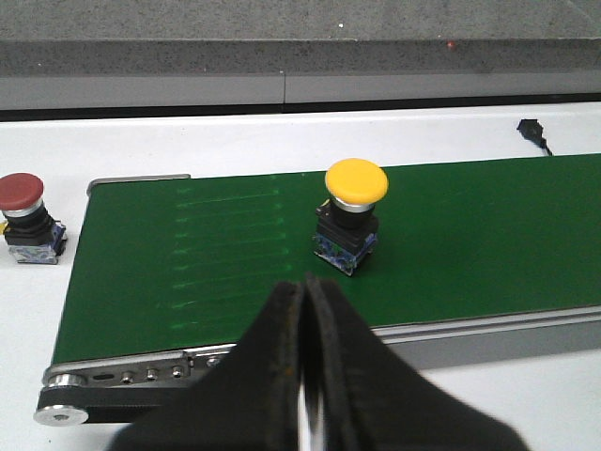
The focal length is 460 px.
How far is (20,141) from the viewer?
49.8 centimetres

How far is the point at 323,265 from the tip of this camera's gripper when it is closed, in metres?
0.210

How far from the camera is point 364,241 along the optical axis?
1.004 feet

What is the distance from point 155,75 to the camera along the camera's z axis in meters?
0.507

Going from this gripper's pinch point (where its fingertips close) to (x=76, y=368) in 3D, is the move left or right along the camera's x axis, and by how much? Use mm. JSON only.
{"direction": "left", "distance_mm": 127}

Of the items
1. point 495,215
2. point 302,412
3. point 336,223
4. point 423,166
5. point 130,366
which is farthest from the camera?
point 423,166

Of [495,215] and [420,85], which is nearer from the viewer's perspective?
[495,215]

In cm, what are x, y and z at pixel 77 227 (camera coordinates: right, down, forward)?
(-20.5, 1.9, 42.7)

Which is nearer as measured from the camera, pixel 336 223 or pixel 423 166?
pixel 336 223

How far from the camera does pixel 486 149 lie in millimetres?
540

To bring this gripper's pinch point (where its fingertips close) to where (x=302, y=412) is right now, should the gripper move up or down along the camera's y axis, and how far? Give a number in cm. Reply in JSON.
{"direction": "down", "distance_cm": 3.2}

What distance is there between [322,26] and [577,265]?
35.0 cm

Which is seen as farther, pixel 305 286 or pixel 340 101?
pixel 340 101

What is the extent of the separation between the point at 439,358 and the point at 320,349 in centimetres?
28.4

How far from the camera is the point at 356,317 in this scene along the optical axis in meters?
0.091

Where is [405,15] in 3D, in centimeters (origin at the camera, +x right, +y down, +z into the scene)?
(12.3, -22.5, 55.0)

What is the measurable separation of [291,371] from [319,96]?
1.690ft

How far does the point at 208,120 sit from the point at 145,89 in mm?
77

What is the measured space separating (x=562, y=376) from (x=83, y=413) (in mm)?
331

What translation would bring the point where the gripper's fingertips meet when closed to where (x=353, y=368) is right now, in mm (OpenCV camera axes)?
(8, -8, -44)

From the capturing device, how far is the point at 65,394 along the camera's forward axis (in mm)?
254

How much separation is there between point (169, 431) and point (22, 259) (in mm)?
402

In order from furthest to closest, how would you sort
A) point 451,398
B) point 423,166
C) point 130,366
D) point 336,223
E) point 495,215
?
point 423,166, point 495,215, point 336,223, point 130,366, point 451,398

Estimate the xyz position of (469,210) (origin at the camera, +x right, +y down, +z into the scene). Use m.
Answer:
(0.134, 0.004, 0.371)

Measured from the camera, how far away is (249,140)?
0.525 metres

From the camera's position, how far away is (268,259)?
0.327 metres

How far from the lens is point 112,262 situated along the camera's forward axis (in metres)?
0.319
